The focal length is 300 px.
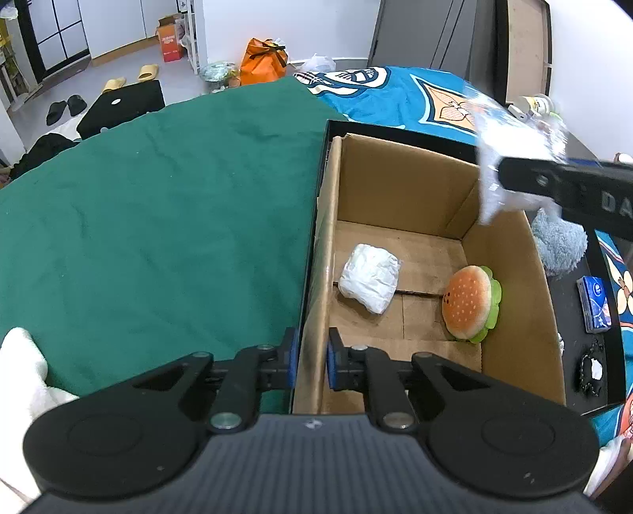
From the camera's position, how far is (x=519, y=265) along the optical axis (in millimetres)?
183

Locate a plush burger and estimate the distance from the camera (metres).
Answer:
[471, 303], 0.201 metres

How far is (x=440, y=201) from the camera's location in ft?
0.792

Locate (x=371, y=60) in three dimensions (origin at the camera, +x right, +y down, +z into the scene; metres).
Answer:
(0.348, -1.191, 1.400)

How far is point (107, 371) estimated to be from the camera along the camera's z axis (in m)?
0.197

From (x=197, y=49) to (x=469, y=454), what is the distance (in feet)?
5.374

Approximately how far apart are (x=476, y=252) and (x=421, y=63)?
1335 mm

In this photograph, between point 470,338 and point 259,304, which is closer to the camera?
point 470,338

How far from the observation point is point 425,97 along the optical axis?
17.53 inches

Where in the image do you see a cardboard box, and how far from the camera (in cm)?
[510, 301], 18.8 cm

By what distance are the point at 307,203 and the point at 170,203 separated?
0.493 feet

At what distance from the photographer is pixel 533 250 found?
16.9cm

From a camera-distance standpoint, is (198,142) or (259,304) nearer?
(259,304)

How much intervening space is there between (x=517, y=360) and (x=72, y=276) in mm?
414

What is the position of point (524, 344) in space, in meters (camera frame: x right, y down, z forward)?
(0.150, 0.057, 0.162)

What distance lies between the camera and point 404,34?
42.65 inches

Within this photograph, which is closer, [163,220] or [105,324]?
[105,324]

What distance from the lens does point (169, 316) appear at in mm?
231

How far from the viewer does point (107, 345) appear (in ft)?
0.687
